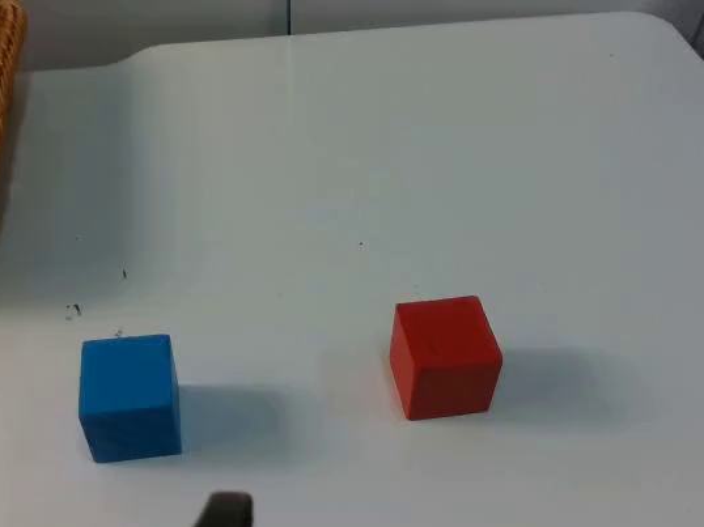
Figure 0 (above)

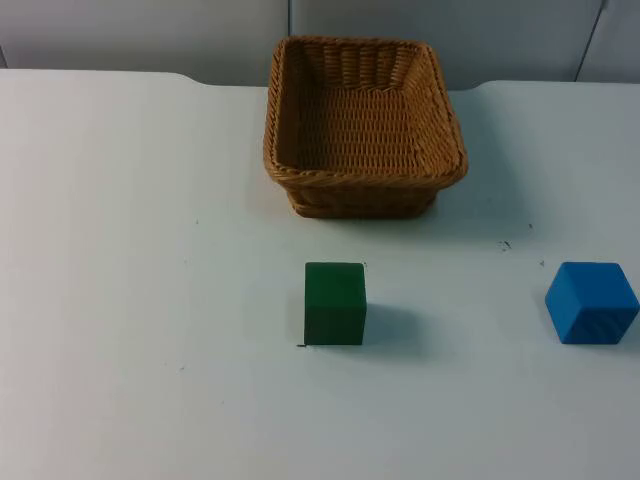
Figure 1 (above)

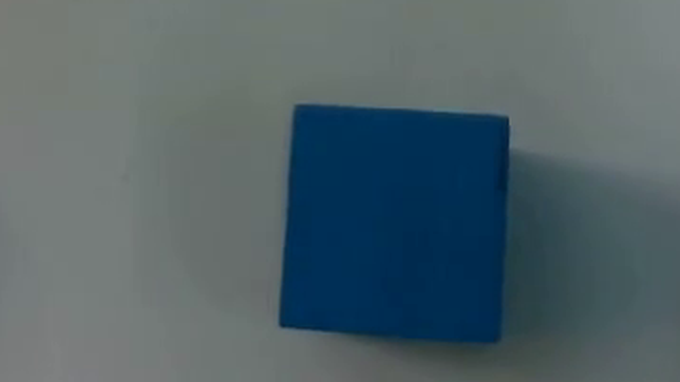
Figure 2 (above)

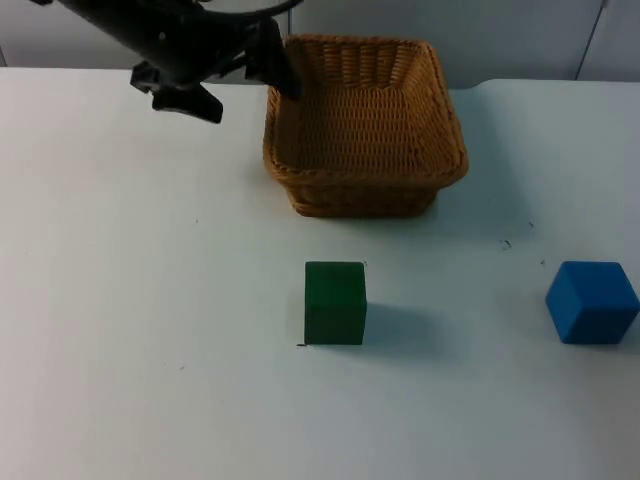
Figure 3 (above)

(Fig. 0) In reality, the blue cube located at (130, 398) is 5 centimeters wide.
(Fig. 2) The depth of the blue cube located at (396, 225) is 26 centimeters.
